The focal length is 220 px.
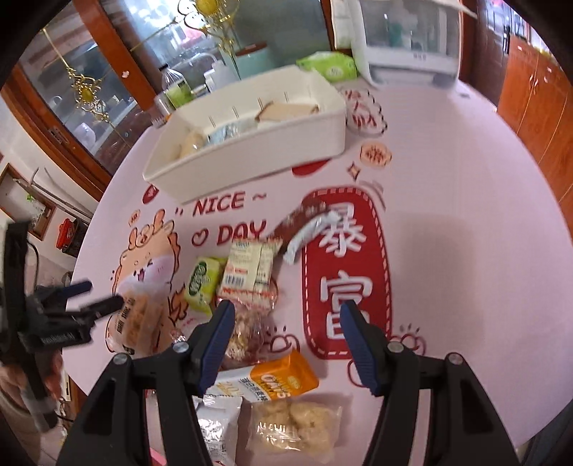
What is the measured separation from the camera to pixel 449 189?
0.767ft

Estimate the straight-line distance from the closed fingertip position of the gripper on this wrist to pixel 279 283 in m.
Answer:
0.111

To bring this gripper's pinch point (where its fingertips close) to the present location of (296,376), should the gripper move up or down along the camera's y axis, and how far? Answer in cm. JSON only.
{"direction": "down", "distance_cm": 6.6}

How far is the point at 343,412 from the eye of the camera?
0.163 metres

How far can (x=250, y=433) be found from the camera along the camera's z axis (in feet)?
0.482

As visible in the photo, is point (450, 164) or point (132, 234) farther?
point (132, 234)

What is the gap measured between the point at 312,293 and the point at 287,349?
65 mm

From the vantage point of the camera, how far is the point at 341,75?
401 millimetres

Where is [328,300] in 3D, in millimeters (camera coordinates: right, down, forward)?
(43, 55, 218)

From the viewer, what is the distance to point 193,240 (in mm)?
299

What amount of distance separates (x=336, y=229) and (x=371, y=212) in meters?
0.050

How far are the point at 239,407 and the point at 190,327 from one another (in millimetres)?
123

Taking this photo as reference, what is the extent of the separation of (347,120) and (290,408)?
1.409ft

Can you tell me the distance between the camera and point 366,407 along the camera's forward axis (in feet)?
0.524

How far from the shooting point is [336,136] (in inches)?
10.33

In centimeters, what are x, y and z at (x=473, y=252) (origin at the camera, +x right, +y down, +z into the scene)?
(22.4, 0.7, 19.2)

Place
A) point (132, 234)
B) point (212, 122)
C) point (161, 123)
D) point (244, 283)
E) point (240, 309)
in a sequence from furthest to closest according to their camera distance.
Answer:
point (161, 123)
point (212, 122)
point (132, 234)
point (244, 283)
point (240, 309)

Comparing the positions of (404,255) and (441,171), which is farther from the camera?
(441,171)

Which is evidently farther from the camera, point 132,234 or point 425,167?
point 132,234

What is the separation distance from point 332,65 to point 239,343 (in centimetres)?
57.4

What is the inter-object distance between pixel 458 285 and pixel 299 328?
0.183 meters

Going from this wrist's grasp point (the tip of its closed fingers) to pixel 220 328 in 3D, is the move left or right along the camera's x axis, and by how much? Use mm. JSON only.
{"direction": "left", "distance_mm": 31}

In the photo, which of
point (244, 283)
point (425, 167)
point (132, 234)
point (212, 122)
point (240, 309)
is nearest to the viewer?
point (240, 309)

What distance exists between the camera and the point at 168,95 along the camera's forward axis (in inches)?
18.24

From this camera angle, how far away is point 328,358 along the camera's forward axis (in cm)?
19.2

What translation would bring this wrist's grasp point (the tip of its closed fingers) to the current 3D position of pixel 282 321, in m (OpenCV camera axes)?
(-0.007, 0.041, 0.091)

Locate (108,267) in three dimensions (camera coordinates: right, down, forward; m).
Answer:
(-0.364, 0.043, 0.335)
